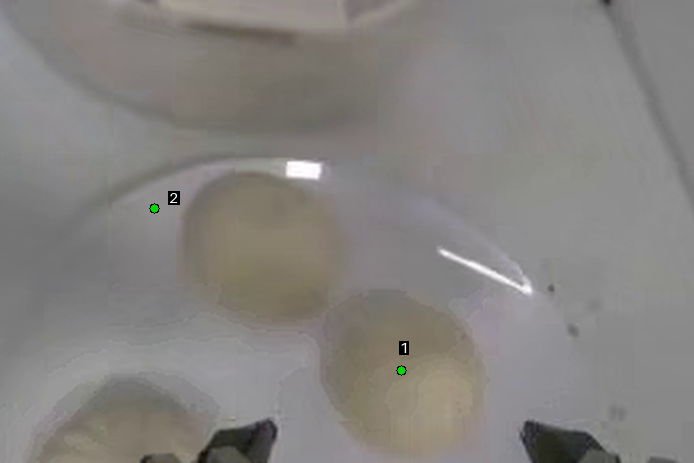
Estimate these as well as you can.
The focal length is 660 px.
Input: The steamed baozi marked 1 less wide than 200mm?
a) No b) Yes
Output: b) Yes
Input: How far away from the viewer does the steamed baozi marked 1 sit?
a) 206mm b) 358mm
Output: b) 358mm
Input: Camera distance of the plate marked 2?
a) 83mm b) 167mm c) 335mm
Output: c) 335mm
